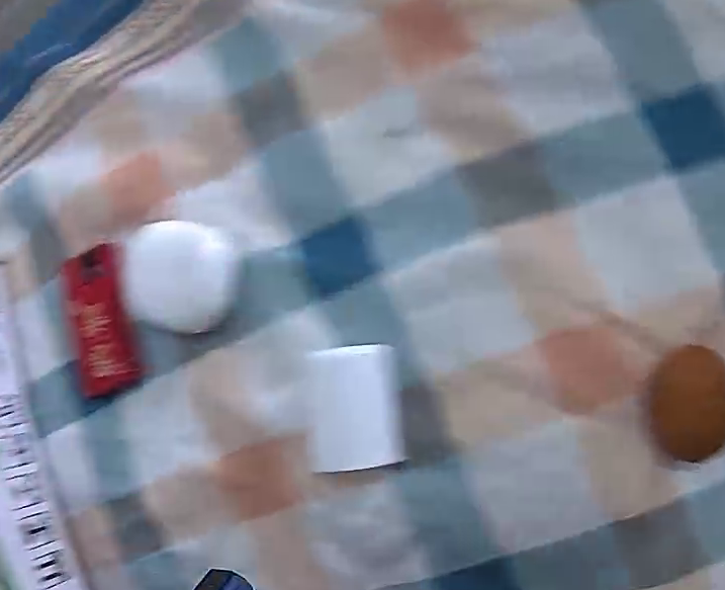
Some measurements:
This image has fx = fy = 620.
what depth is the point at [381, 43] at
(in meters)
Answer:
Somewhere near 0.245 meters.
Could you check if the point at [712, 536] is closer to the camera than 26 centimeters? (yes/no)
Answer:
yes
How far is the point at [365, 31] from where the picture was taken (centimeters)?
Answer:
The depth is 24.7 centimeters.
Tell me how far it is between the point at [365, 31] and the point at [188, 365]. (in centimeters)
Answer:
Somewhere around 16.0 centimeters.
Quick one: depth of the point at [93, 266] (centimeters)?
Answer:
28.6 centimeters or so.
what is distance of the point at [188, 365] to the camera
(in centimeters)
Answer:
Roughly 27.0 centimeters.
